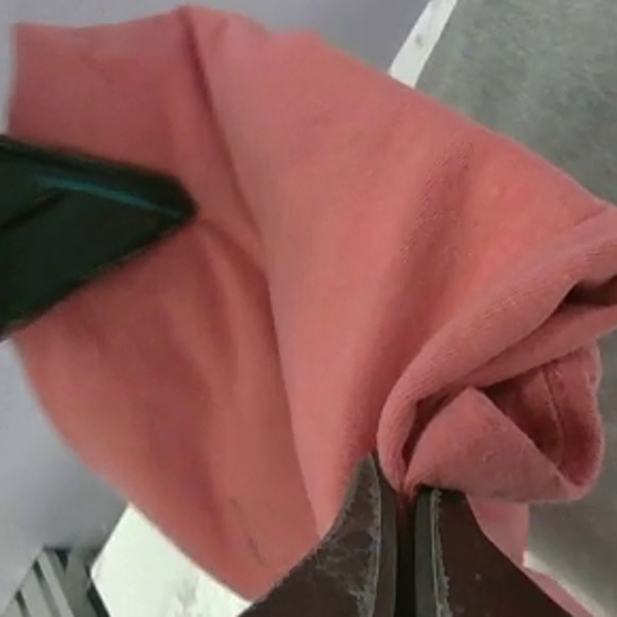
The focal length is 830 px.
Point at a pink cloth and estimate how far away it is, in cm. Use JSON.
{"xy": [390, 279], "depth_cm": 15.9}
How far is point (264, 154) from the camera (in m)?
0.21
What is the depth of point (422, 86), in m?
0.41
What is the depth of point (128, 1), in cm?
45.0
